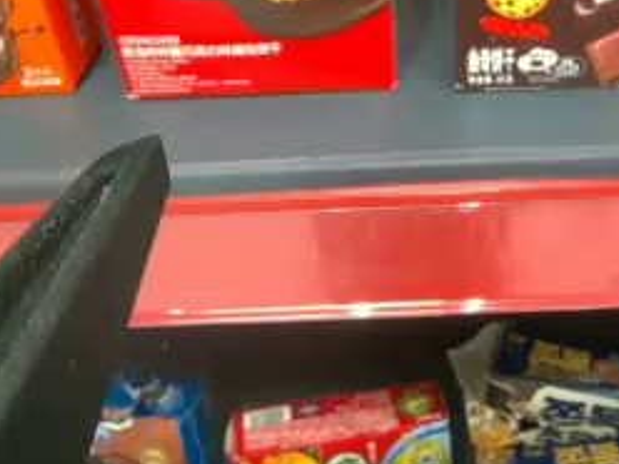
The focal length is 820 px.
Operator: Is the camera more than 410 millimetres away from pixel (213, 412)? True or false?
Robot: true
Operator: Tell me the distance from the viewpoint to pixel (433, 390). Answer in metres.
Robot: 0.553 metres
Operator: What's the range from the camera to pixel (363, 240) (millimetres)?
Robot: 247 millimetres
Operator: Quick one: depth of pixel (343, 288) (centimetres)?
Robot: 25.2 centimetres
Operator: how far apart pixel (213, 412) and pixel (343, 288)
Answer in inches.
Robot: 14.3 inches
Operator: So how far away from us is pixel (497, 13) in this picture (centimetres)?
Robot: 26.4 centimetres
